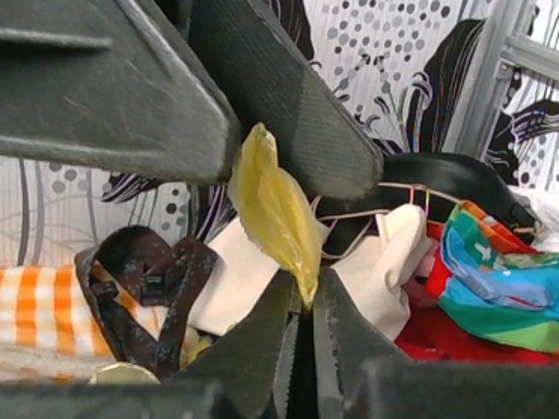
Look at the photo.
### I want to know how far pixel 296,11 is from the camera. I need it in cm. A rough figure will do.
The estimated depth of pixel 296,11 from the camera is 70 centimeters.

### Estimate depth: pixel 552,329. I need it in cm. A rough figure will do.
Pixel 552,329 appears at a camera distance of 65 centimeters.

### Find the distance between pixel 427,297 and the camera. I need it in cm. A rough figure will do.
In this image, the depth of pixel 427,297 is roughly 65 centimeters.

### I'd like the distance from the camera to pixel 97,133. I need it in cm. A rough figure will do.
The camera is separated from pixel 97,133 by 12 centimeters.

